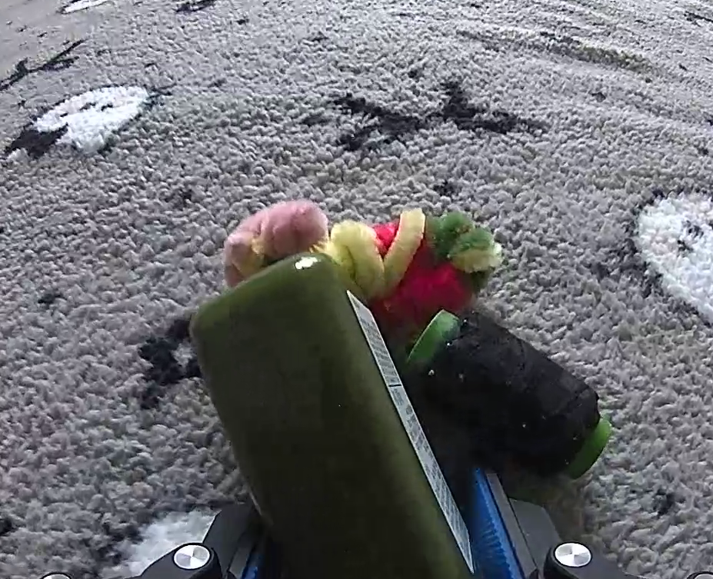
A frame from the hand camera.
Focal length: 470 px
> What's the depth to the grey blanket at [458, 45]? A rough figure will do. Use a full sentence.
The range from the camera to the grey blanket at [458, 45] is 0.24 m.
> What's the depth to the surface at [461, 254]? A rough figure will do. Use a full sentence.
The range from the camera to the surface at [461, 254] is 0.12 m.
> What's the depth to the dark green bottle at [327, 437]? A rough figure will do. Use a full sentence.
The range from the camera to the dark green bottle at [327, 437] is 0.08 m.
